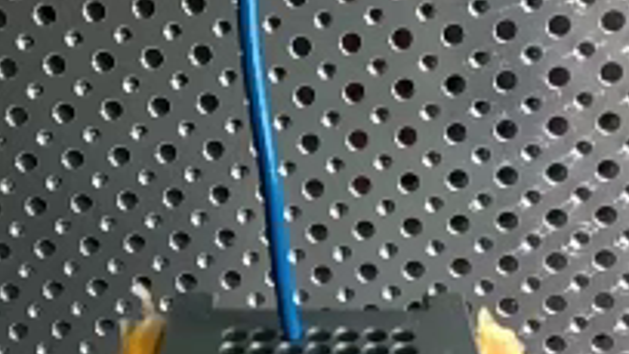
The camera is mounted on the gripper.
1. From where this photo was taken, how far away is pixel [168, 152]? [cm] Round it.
Approximately 39 centimetres
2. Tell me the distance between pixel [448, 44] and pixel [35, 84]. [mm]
Approximately 168 millimetres
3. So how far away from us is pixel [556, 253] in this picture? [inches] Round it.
Approximately 16 inches
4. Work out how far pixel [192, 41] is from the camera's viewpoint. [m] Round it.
Approximately 0.37 metres
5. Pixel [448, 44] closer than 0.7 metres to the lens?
Yes
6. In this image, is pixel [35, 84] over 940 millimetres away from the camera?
No
